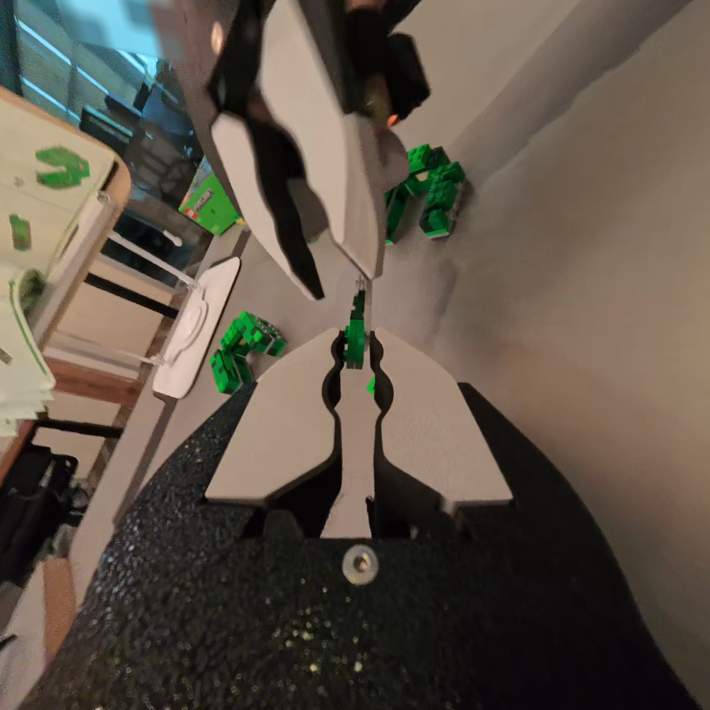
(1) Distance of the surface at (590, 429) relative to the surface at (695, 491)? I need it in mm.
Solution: approx. 33 mm
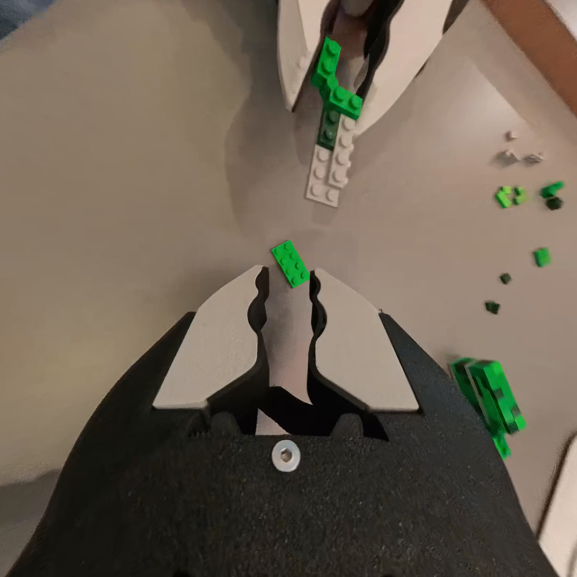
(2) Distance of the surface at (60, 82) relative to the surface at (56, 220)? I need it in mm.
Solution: approx. 87 mm
